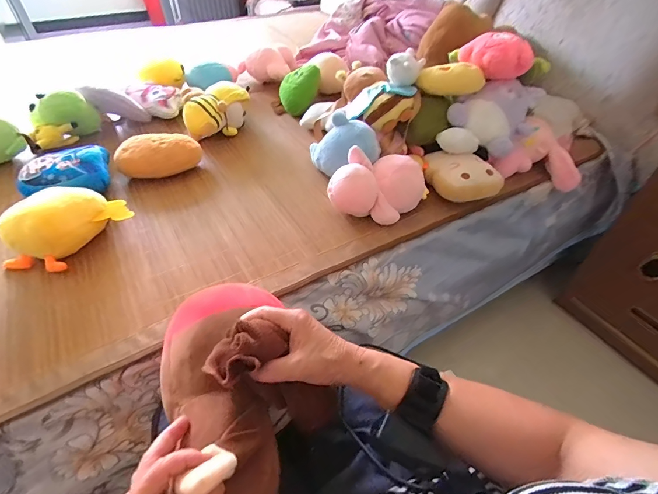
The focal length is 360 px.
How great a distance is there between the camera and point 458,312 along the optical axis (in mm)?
901

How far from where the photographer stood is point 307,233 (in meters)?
0.781

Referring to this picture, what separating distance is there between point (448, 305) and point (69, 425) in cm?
75.2

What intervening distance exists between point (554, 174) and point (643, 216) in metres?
0.298

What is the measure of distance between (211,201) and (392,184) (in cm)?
42.1

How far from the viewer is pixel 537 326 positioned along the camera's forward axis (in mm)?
1388

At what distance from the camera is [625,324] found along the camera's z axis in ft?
3.660

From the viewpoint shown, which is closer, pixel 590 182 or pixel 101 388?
pixel 101 388

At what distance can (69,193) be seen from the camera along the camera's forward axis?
69.1cm

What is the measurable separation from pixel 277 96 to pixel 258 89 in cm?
9.9

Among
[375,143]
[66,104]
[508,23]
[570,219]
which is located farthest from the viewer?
[508,23]

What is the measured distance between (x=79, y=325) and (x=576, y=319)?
4.710ft

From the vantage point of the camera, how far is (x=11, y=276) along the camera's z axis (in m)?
0.672

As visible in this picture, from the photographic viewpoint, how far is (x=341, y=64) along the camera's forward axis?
1212 millimetres

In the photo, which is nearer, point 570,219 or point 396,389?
point 396,389

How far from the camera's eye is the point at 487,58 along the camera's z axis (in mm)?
827

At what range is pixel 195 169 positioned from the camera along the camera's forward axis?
0.940 meters

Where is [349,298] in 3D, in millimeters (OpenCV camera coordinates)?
(44, 109, 765)

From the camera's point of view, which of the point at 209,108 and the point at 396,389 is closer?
the point at 396,389

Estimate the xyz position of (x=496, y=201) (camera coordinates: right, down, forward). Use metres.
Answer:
(0.404, -0.110, 0.869)

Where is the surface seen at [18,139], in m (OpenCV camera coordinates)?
(-0.793, -0.275, 0.922)

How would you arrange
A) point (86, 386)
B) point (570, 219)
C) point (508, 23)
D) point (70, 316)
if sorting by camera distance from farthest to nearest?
point (508, 23) > point (570, 219) > point (70, 316) > point (86, 386)

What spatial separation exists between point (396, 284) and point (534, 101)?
23.65 inches
